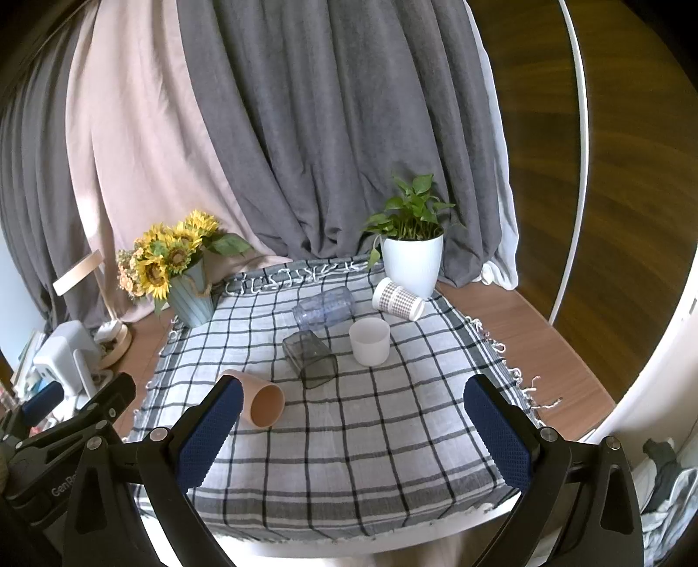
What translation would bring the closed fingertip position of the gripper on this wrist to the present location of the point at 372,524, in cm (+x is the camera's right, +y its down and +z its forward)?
(2.3, 23.8, 11.4)

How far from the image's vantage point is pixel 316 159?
1.902ft

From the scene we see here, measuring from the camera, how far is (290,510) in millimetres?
257

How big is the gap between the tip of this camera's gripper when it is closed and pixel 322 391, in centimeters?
32.0

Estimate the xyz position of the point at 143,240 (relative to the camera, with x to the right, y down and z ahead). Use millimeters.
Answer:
(-463, -130, 452)

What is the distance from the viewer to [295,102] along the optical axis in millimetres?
503

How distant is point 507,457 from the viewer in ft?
0.216

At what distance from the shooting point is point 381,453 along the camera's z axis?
321mm

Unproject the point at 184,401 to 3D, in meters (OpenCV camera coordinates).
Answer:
(-0.321, 0.195, 0.412)

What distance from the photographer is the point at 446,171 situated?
54.2cm

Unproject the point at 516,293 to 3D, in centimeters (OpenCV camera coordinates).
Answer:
(41.4, -1.5, 59.1)

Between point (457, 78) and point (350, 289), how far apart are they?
571mm

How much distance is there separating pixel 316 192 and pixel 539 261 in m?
0.561

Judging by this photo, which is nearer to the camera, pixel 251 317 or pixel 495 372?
pixel 495 372

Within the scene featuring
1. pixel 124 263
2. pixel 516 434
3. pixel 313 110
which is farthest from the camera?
pixel 313 110

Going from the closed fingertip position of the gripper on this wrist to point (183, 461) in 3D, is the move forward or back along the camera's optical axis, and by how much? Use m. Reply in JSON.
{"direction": "back", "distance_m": 0.072}

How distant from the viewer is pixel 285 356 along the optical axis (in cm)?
50.2

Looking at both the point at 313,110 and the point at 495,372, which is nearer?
the point at 495,372

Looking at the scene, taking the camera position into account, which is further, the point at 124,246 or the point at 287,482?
the point at 124,246

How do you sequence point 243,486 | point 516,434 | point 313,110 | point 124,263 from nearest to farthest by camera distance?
point 516,434
point 243,486
point 124,263
point 313,110

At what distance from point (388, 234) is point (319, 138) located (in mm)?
273

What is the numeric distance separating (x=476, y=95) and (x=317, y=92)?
1.110 ft

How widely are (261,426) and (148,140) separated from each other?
2.357 feet

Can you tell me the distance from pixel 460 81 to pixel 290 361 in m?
0.654

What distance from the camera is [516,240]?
553 millimetres

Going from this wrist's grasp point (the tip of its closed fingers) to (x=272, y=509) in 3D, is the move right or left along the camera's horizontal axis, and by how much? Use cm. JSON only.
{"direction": "left", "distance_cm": 10.5}

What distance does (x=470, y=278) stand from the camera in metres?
0.623
